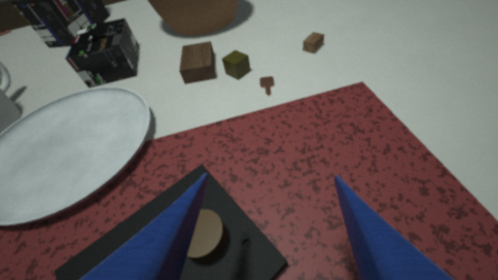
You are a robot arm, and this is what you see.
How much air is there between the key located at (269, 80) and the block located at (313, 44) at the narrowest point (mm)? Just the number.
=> 90
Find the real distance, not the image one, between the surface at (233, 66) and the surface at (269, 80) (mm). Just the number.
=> 59
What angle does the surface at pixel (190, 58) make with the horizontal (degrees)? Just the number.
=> 0
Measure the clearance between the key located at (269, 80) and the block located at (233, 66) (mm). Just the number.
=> 29
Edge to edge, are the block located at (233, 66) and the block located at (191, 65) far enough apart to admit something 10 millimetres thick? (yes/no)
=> Yes.
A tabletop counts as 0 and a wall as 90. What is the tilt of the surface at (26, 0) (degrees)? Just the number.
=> 90
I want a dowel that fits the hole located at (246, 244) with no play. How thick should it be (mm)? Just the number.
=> 8
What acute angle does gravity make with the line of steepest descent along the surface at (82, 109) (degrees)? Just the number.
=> 90
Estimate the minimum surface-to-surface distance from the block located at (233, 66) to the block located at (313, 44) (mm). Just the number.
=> 101
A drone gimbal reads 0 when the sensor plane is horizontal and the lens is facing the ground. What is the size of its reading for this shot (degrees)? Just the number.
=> 39
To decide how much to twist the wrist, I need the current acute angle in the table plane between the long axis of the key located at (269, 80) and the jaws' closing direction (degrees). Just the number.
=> 85
